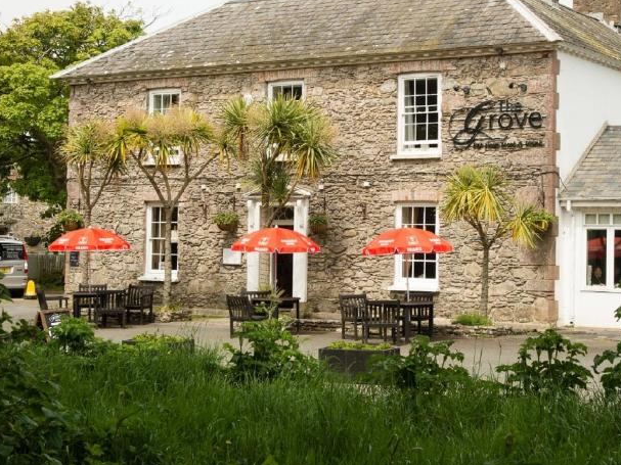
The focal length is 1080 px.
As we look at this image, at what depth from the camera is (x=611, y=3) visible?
3425 centimetres

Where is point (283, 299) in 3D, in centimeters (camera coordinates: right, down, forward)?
(-55, 140, 2250)

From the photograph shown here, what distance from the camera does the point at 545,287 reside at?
75.3 feet

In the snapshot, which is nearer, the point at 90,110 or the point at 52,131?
the point at 90,110

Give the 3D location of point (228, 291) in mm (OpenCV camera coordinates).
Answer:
(-2004, 1451, 26492)

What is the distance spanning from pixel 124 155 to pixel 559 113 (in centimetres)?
961

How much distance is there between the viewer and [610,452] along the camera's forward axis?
639 centimetres

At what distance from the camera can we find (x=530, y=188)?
76.5ft

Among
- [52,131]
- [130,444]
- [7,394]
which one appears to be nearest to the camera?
[7,394]

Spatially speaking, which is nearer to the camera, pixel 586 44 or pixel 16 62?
pixel 586 44

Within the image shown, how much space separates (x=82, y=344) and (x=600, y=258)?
15197 mm

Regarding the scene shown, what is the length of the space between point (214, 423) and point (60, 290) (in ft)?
101

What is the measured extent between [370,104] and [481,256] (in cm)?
440

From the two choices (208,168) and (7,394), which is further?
(208,168)

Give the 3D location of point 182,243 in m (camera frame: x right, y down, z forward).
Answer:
(-3.22, 0.28, 27.20)

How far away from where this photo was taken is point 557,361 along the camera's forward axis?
8471mm

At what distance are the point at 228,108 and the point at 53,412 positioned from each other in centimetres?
1898

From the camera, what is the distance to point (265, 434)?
6.76m

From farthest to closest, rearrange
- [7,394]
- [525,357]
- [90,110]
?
[90,110] → [525,357] → [7,394]

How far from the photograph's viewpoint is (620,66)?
2644cm

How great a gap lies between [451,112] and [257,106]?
4.35 metres

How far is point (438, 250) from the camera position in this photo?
2100 centimetres

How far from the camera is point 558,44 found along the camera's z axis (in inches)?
897
